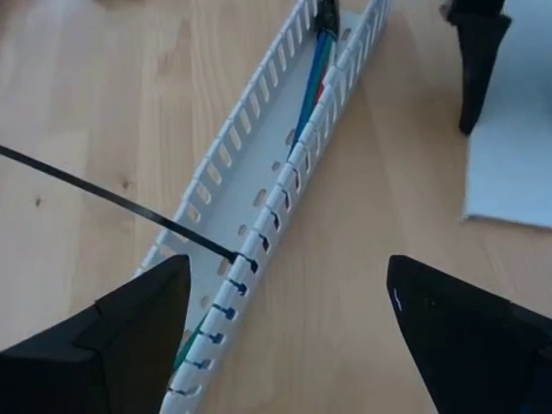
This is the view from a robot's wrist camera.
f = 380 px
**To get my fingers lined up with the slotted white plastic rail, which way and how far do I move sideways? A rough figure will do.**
20 millimetres left

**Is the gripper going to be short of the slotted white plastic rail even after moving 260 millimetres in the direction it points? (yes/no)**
no

